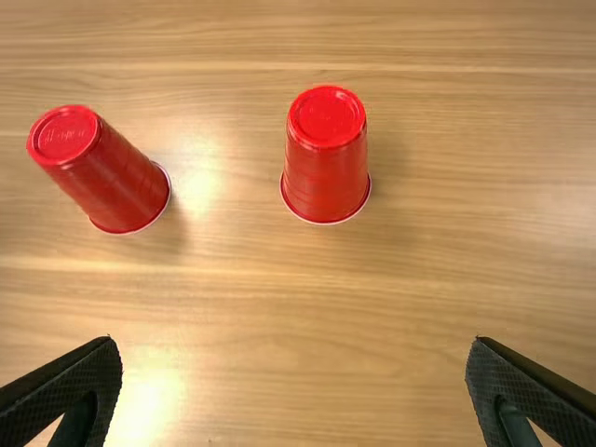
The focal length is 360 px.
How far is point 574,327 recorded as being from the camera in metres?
0.323

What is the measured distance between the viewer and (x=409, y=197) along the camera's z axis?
381 mm

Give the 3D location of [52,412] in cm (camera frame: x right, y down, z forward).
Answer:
(-4.7, 3.7, 7.0)

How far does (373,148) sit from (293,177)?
0.124 metres

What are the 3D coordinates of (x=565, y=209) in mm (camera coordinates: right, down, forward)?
(280, -16, 365)

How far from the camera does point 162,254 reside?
37.4 cm

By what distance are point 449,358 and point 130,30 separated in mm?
571

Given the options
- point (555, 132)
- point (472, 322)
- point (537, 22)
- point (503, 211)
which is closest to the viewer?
point (472, 322)

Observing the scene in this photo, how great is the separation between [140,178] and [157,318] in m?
0.139

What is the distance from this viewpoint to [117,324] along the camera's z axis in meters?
0.350

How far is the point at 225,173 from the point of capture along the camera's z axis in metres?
0.406

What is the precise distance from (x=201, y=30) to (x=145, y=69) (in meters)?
0.096

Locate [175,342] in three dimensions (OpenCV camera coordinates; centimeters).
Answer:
(-11.0, 11.1, 34.0)

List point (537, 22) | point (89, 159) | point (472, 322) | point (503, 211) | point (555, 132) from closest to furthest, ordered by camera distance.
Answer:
1. point (89, 159)
2. point (472, 322)
3. point (503, 211)
4. point (555, 132)
5. point (537, 22)

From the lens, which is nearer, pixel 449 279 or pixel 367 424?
pixel 367 424

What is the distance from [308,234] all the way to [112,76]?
0.343 metres

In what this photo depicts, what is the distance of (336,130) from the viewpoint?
283mm

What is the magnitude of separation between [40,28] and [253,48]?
32.2 cm

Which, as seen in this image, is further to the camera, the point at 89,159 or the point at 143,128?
the point at 143,128

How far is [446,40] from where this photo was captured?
0.461 m

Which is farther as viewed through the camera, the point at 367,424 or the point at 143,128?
the point at 143,128

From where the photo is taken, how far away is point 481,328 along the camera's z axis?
1.075 ft

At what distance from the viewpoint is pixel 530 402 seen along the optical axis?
0.070m
